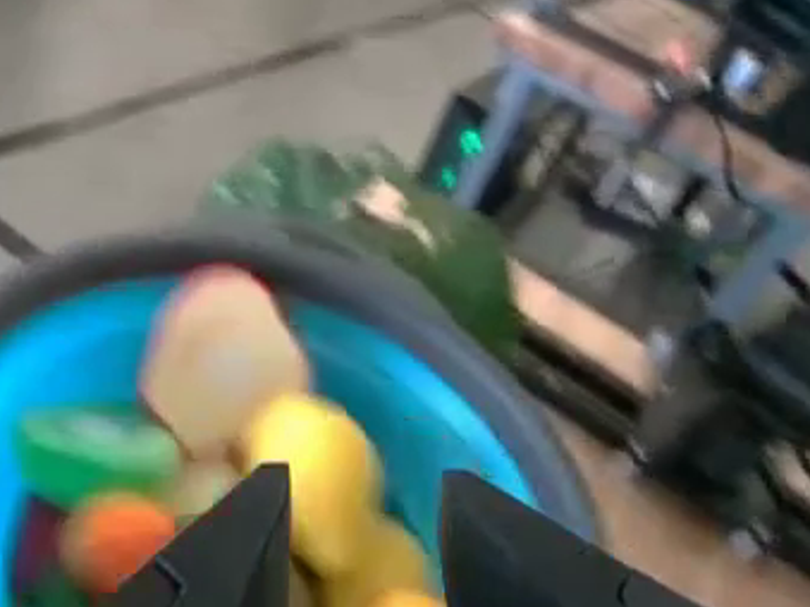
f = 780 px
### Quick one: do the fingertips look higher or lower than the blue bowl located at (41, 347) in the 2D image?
In the 2D image, the fingertips appear lower than the blue bowl located at (41, 347).

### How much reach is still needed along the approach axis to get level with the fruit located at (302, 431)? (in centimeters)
The fruit located at (302, 431): 11.7 centimeters.

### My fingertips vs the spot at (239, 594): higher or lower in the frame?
In the frame, the fingertips appear higher than the spot at (239, 594).

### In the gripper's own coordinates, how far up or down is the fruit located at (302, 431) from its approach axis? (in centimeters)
It's 3.8 centimeters down in the gripper's frame.

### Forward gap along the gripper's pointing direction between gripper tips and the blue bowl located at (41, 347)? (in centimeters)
It's 12.5 centimeters.

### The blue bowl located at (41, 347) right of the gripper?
No

